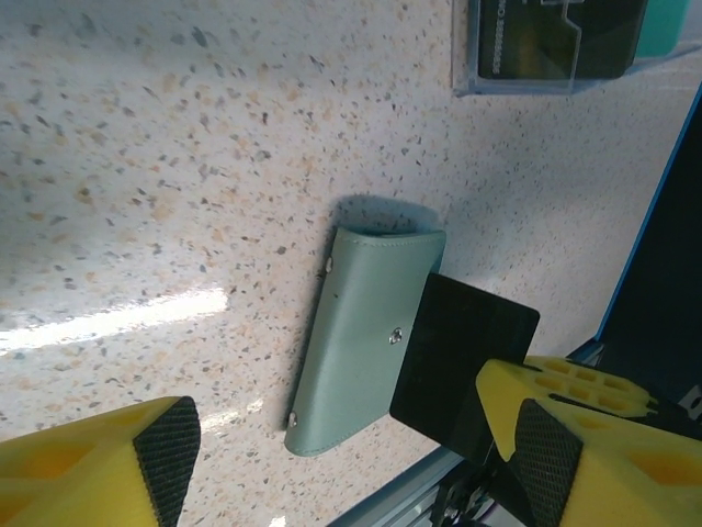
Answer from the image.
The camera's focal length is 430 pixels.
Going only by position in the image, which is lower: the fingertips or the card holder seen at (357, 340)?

The fingertips.

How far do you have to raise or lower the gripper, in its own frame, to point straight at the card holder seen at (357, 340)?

43 mm down.

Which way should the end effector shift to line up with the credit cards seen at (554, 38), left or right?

Right.

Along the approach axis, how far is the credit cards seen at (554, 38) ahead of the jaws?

Approx. 121 mm.

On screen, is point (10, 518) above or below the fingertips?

Below.

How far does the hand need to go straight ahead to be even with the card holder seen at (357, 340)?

Approx. 84 mm.

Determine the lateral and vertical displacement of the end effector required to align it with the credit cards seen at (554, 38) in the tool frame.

76 mm to the right / 76 mm up.

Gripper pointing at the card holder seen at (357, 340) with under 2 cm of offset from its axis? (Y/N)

N.

